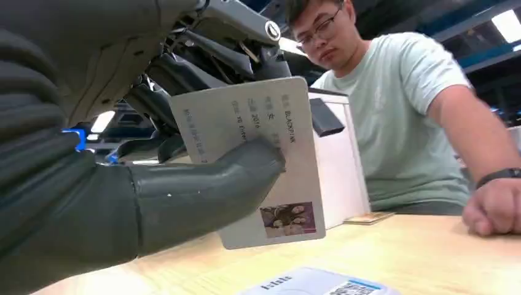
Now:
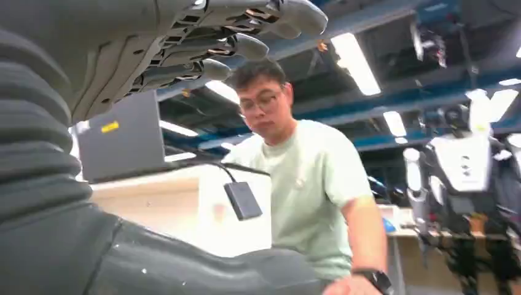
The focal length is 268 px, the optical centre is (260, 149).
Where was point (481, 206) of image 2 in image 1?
out of view
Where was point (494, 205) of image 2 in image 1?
out of view
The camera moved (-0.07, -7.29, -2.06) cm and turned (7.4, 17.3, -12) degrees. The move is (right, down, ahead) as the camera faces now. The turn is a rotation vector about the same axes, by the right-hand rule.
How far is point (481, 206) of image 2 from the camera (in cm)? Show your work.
Match in image 1: out of view, so can't triangulate
Depth: about 175.8 cm
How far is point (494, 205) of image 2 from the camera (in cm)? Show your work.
Match in image 1: out of view, so can't triangulate
Depth: about 172.3 cm
